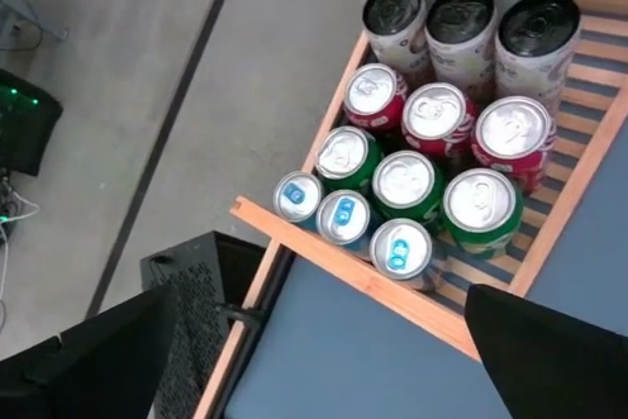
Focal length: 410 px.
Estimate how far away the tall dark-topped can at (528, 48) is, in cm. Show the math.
Real span ≈ 5.9 cm
Edge pixels: (497, 39), (571, 61)
Apparent span = sqrt((571 - 497)^2 + (61 - 39)^2) = 77 px
Depth = focal length * real span / apparent span = 410 * 5.9 / 77 = 31.4 cm
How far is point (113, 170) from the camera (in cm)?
184.9
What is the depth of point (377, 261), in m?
0.345
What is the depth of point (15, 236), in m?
2.090
